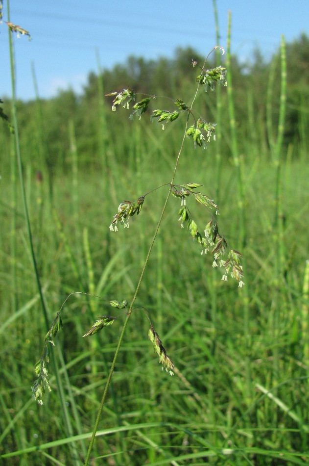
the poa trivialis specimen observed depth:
26.4 centimetres.
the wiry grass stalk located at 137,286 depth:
24.8 centimetres.
